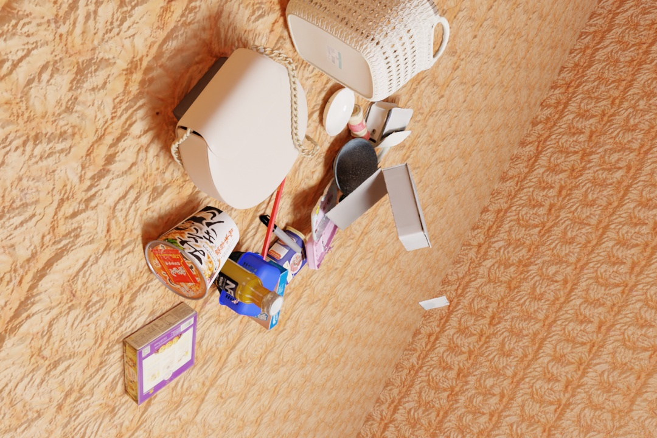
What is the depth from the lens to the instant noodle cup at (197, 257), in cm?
92.3
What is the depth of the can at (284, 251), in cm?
125.7
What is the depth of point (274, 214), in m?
1.127
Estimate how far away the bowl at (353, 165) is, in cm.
128.5
